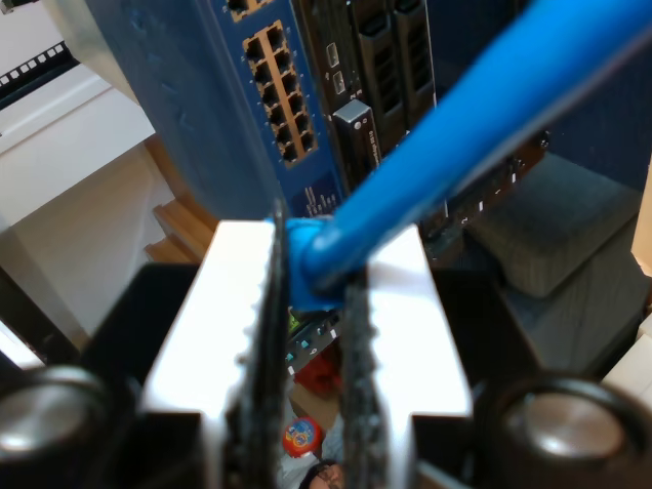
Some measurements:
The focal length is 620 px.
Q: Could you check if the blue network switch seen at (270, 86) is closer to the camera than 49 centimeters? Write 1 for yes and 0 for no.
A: 1
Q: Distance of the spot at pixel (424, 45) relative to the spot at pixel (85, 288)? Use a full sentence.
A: As the crow flies, the spot at pixel (85, 288) to the spot at pixel (424, 45) is 345 centimeters.
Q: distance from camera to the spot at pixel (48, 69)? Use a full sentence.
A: The camera depth at the spot at pixel (48, 69) is 91 centimeters.
